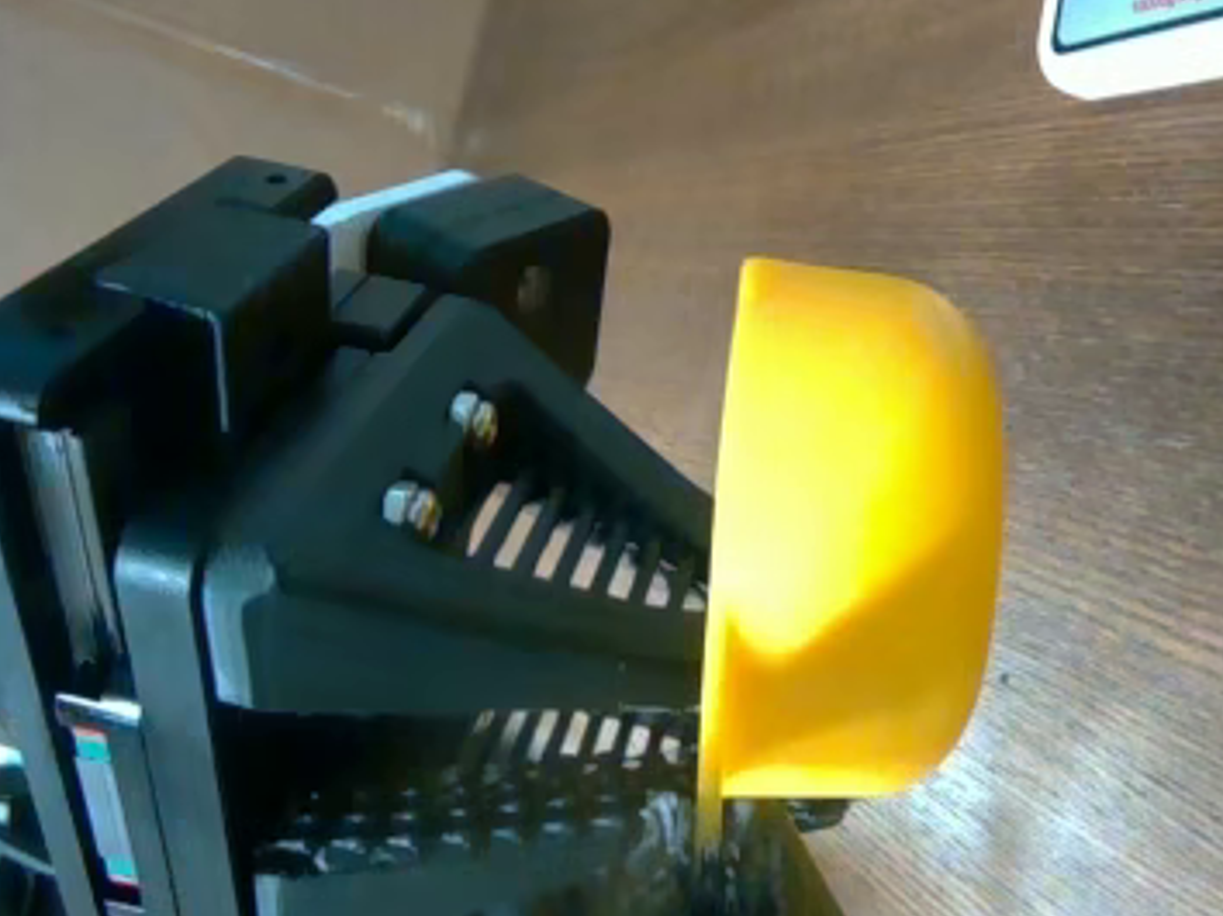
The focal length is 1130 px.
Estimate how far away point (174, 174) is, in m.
0.811
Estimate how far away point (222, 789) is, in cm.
12.6
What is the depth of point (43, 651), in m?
0.120
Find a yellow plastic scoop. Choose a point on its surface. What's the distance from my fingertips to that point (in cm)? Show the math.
Where the fingertips would meet: at (727, 856), depth ≈ 9.5 cm
Yellow plastic scoop: at (858, 458), depth ≈ 9.5 cm
Forward = object depth - fingertip depth = 9.5 - 9.5 = 0.0 cm
Right of the fingertips ≈ 1.1 cm
Down from the fingertips ≈ -3.4 cm
Straight-line distance = √(forward² + right² + down²) = √(0.0² + 1.1² + (-3.4)²) = 3.6 cm
